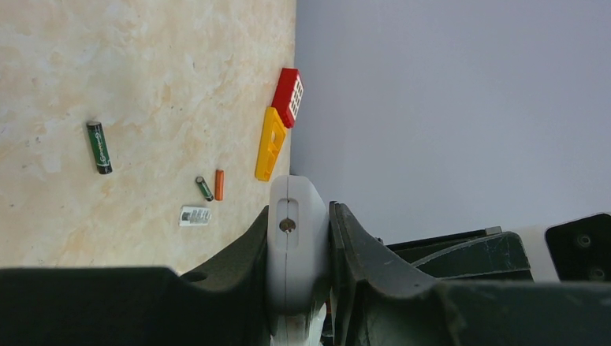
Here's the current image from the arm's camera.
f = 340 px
Measure how far the orange battery at pixel (219, 184) and the wall at pixel (456, 96) are from each other. No need to be exact. Answer in a sentence.
The distance is about 0.53 m.

Which one is farther, camera-wise: pixel (388, 147) or the white remote at pixel (294, 250)? Answer in a sentence.
Pixel (388, 147) lies farther out.

If I'm looking through this camera, how far away is the red block at pixel (288, 96)? No need to be exact. Tell me briefly.
Somewhere near 0.64 m.

From the camera's viewpoint, is the orange battery at pixel (219, 184) closer in than the wall at pixel (456, 96)?
Yep.

What's the camera depth reading for the green-black battery at pixel (98, 147)? No need to be exact. Tell me briefly.
Somewhere near 0.27 m.

